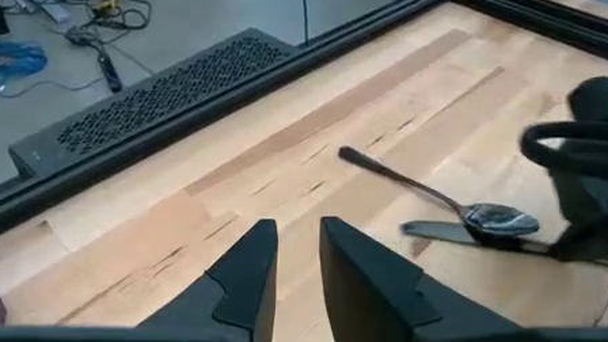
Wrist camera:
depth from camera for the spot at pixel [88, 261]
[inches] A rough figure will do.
about 12 in
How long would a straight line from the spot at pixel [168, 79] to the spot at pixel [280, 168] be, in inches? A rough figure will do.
about 21 in
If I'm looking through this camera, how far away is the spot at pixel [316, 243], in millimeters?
about 346 mm
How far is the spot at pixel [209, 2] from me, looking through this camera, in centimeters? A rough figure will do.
about 239 cm
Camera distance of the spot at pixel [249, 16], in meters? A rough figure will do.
about 2.30 m
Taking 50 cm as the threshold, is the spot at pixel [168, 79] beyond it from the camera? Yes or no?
yes
